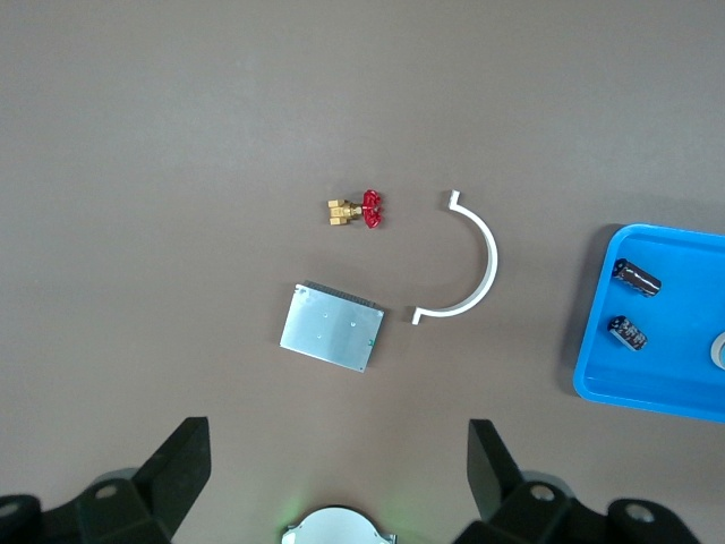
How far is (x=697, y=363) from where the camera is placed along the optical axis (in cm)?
64.7

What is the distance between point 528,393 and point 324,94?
53.3 cm

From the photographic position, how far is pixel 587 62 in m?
0.575

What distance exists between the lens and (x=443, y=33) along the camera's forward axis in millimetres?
577

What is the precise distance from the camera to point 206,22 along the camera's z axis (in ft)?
1.939

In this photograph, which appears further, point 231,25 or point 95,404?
point 95,404

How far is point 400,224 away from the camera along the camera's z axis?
0.631m

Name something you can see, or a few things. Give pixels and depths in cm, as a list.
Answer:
- grey box [333,326]: 62.9 cm

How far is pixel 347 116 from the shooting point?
0.605 m

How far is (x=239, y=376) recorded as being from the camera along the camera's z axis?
0.693 m

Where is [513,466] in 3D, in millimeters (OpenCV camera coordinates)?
(40, 52, 119)

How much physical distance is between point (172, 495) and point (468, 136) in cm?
57.6

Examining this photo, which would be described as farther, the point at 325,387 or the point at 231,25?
the point at 325,387

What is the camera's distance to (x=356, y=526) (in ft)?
2.373

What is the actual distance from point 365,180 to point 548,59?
0.290m

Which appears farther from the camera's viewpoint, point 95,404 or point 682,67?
point 95,404

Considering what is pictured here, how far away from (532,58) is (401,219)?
0.896 ft

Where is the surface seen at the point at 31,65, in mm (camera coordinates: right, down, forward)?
(-472, -298, 615)
